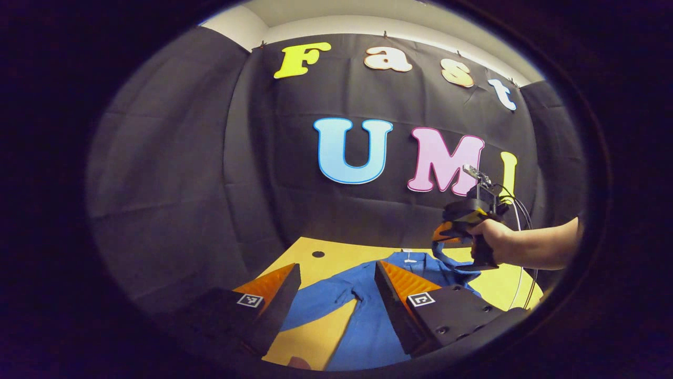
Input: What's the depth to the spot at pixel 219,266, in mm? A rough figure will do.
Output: Approx. 549 mm
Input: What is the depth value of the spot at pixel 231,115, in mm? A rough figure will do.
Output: Approx. 596 mm
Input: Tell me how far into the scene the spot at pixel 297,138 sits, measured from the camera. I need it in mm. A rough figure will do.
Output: Approx. 689 mm
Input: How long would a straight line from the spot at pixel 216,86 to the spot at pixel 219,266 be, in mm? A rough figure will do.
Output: Approx. 929 mm
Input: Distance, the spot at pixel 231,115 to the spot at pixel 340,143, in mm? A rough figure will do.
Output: Approx. 541 mm
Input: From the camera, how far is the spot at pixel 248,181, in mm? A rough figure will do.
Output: Approx. 718 mm
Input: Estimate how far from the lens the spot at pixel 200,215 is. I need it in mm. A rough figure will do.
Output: Approx. 498 mm
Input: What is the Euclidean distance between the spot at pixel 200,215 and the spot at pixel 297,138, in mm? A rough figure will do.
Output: Approx. 557 mm
